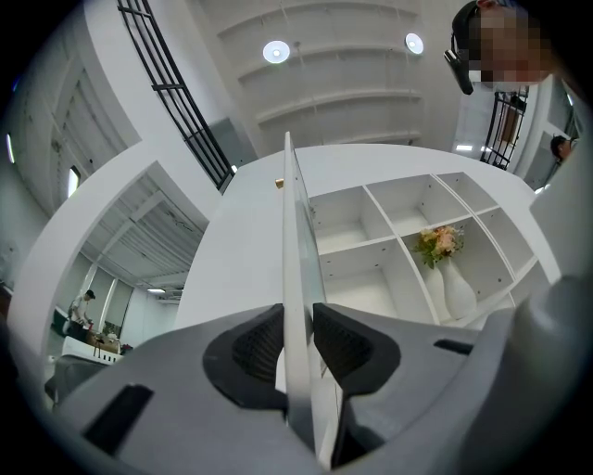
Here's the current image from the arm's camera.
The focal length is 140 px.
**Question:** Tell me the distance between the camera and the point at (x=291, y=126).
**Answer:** The camera is separated from the point at (x=291, y=126) by 354 centimeters.

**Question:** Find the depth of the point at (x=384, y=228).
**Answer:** The camera's distance to the point at (x=384, y=228) comes out to 48 centimeters.

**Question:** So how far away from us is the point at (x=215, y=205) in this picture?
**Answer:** The z-distance from the camera to the point at (x=215, y=205) is 144 centimeters.

